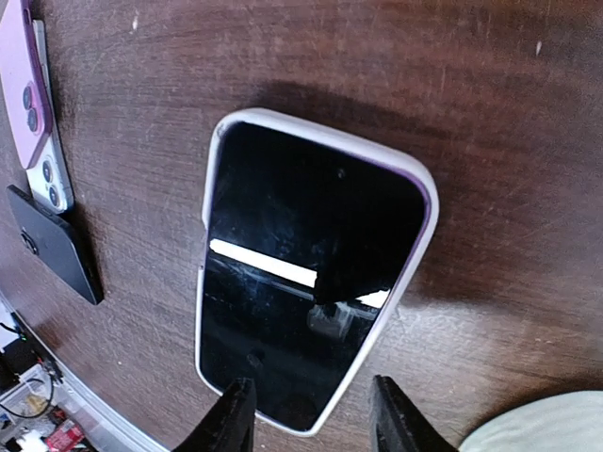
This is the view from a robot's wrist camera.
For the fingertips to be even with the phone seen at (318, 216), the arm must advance 26 millimetres.
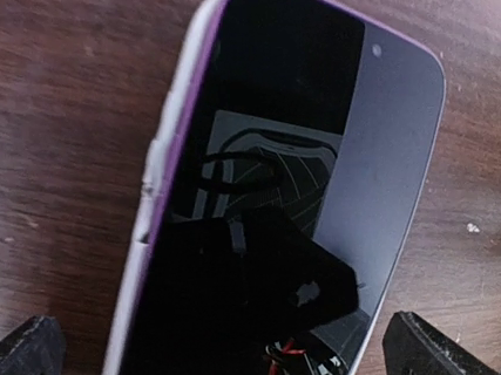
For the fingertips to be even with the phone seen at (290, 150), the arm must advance 22 millimetres.
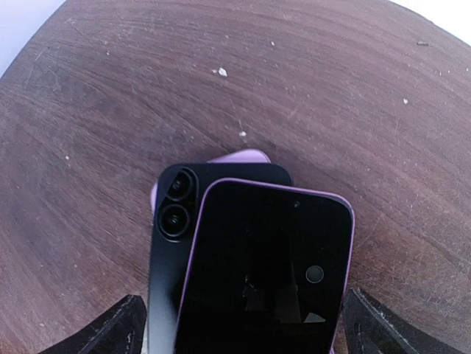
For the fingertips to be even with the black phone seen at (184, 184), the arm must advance 50 millimetres.
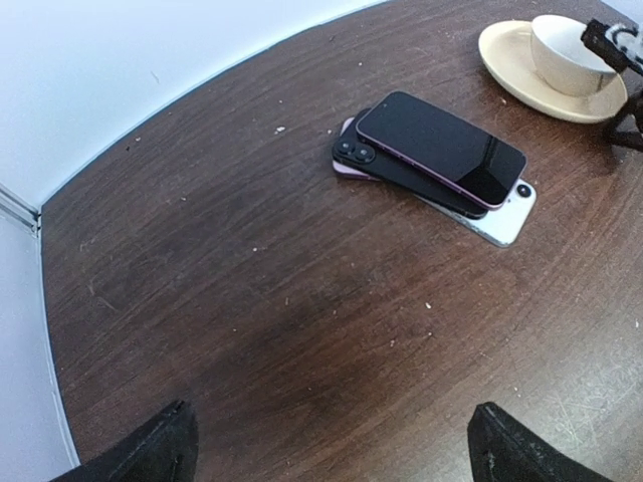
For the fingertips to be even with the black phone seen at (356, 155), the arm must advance 229 millimetres.
